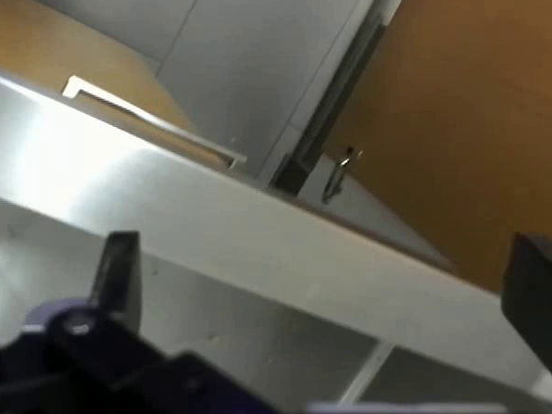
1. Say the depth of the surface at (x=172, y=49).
approximately 1.294 m
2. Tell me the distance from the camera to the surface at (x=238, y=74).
approximately 1.359 m
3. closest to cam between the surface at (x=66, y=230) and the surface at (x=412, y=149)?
the surface at (x=66, y=230)
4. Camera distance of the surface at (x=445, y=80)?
approximately 1.117 m
